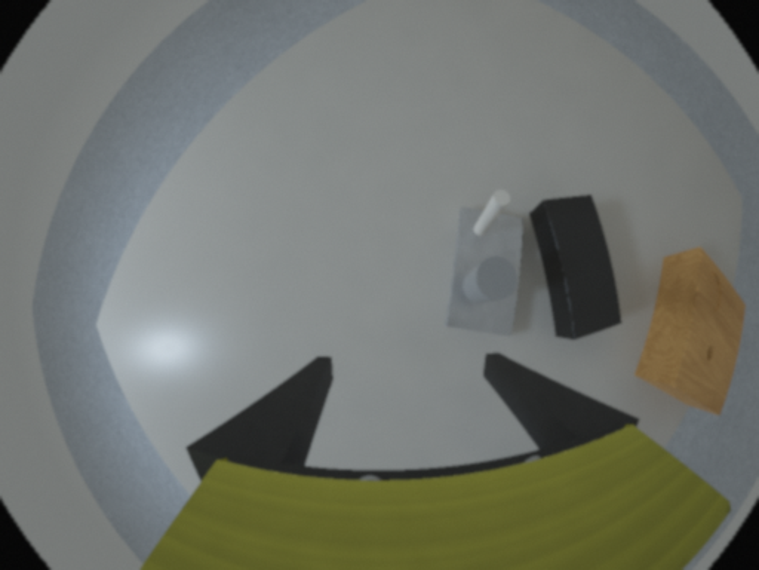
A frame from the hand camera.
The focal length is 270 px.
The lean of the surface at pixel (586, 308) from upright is 90 degrees.
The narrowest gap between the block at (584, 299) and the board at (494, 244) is 13 mm.
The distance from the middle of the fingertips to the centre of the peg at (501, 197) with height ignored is 113 mm.
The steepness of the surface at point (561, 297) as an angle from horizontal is 89 degrees.
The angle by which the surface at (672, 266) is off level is 90 degrees.
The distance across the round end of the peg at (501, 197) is 11 mm.
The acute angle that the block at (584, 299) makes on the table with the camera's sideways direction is 80 degrees.
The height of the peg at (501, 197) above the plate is 70 mm.
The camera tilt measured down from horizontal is 80 degrees.
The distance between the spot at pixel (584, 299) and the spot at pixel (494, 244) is 92 mm.
